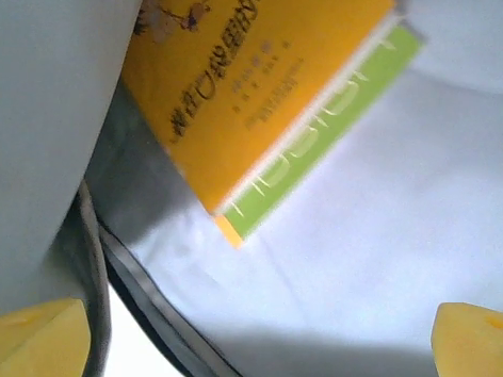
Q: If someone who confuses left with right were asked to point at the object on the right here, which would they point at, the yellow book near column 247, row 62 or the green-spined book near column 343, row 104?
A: the yellow book
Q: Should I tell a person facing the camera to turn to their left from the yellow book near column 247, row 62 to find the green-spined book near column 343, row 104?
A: yes
